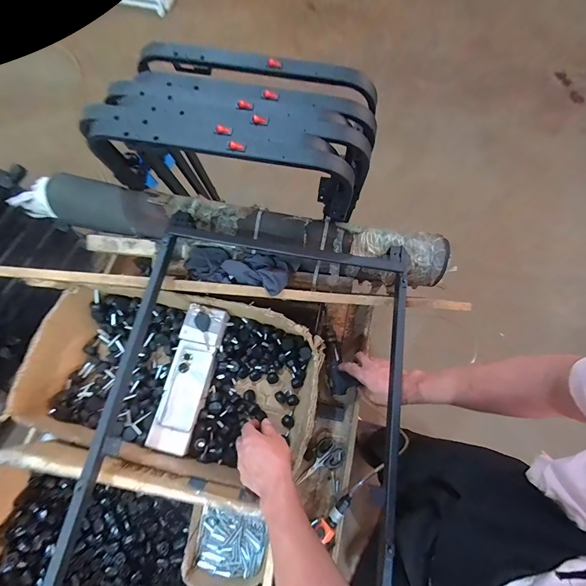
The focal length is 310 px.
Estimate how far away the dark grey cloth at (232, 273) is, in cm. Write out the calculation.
Endpoints: (187, 257), (289, 279)
Real span ≈ 22.3 cm
Span in pixels = √((289 - 187)² + (279 - 257)²) = 104 px
Distance from the camera = focal length · real span / span in pixels = 310 · 22.3 / 104 = 66.5 cm
